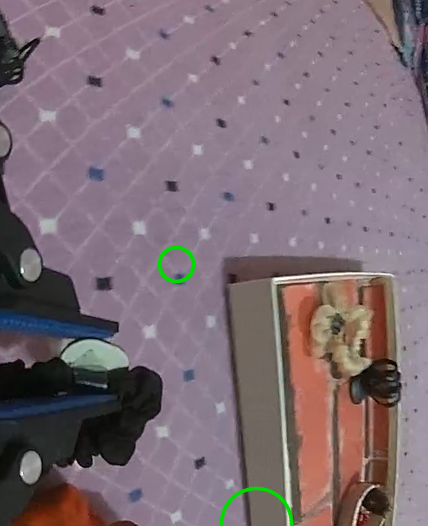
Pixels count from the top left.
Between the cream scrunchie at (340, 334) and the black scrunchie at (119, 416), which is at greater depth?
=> the cream scrunchie
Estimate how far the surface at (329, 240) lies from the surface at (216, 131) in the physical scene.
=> roughly 17 cm
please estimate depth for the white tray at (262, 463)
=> roughly 24 cm
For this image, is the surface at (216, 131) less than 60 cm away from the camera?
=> yes
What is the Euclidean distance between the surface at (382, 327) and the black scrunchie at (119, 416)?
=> roughly 38 cm
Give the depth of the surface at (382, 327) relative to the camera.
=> roughly 42 cm
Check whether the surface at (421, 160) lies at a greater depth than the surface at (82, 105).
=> yes
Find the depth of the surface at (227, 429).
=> roughly 24 cm
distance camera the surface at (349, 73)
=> roughly 51 cm
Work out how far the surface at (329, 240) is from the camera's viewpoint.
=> roughly 38 cm
